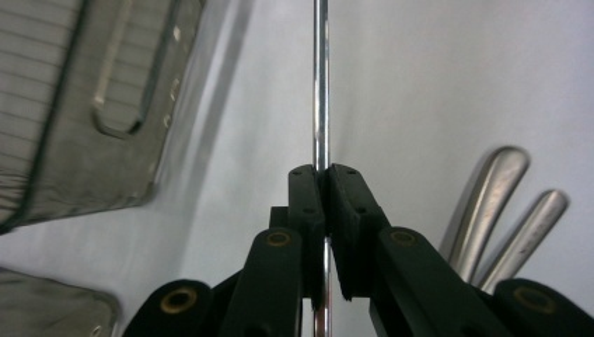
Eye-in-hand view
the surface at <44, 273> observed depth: 15.5 centimetres
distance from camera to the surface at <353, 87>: 15.9 centimetres
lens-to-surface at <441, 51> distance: 16.0 centimetres
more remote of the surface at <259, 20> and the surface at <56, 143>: The surface at <259, 20>
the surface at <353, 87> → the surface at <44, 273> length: 18.6 centimetres
